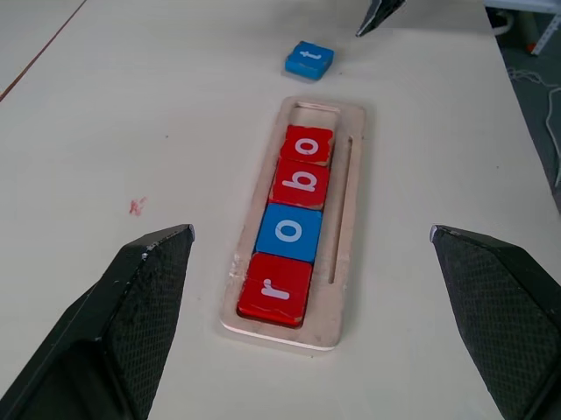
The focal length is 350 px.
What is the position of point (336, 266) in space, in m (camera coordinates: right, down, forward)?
(0.028, 0.028, 0.177)

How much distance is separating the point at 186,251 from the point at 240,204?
10.5 centimetres

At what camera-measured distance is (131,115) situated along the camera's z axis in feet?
0.76

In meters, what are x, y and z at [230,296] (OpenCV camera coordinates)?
(-0.024, 0.040, 0.164)

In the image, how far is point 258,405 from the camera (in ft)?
0.48

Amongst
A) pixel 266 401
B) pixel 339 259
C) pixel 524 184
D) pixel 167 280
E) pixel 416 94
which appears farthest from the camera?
pixel 416 94

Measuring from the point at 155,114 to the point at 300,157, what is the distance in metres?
0.11

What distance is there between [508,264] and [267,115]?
192 millimetres

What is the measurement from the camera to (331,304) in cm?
16.6

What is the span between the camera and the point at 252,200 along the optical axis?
0.19 metres

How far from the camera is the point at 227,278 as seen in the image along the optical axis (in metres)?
0.17

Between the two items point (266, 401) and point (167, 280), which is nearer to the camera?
point (167, 280)

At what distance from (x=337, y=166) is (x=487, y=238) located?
0.14m

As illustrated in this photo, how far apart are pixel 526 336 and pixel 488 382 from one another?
19 mm

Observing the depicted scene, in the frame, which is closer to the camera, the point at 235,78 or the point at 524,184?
the point at 524,184

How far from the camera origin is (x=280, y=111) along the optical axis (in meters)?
0.24

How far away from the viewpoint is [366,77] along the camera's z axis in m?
0.26

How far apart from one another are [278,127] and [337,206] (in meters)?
0.07

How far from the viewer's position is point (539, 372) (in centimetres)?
6.1

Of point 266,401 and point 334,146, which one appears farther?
point 334,146

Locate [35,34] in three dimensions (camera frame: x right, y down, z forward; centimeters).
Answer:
(-19.4, -14.1, 27.2)

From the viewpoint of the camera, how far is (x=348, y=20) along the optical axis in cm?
30.3

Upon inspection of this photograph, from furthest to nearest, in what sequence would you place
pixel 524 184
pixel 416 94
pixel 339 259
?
pixel 416 94 > pixel 524 184 > pixel 339 259
